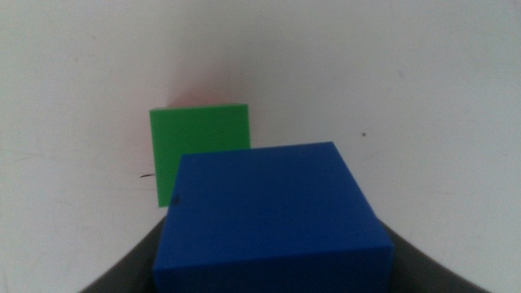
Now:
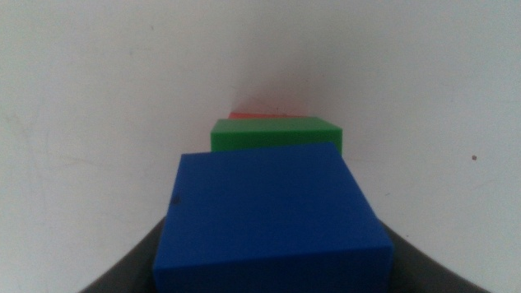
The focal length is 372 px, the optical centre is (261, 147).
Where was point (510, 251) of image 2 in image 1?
[400, 207]
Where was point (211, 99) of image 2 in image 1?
[148, 97]
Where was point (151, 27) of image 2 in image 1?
[92, 37]
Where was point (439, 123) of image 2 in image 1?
[335, 109]
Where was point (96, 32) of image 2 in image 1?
[44, 43]
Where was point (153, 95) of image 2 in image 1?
[97, 95]
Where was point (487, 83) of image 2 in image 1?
[368, 76]
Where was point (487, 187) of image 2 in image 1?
[376, 157]
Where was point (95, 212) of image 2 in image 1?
[49, 200]
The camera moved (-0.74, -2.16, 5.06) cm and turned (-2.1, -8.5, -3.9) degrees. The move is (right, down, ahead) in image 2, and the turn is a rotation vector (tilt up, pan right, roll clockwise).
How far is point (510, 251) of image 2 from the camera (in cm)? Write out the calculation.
In image 1: (400, 207)
Lens distortion: small
Without the rotation = (400, 207) rotated by (2.1, 8.5, 3.9) degrees = (462, 209)
Disparity in x = 462 − 510 = -48 px
Pixels from centre = 462 − 261 = 201 px
Depth = (focal length × move right − pixels from centre × move ahead) ÷ disparity = (372 × (-0.74) − 201 × 5.06) ÷ (-48) = (-275.28 − 1017.06) ÷ (-48) = -1292.34 ÷ (-48) = 26.9 cm
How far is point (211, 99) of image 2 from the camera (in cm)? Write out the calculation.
In image 1: (148, 97)
Lens distortion: small
Without the rotation = (148, 97) rotated by (2.1, 8.5, 3.9) degrees = (210, 79)
Disparity in y = 79 − 99 = -20 px
Pixels from centre = 79 − 147 = -68 px
Depth = (focal length × move down − pixels from centre × move ahead) ÷ disparity = (372 × (-2.16) − (-68) × 5.06) ÷ (-20) = (-803.52 − (-344.08)) ÷ (-20) = -459.44 ÷ (-20) = 23.0 cm
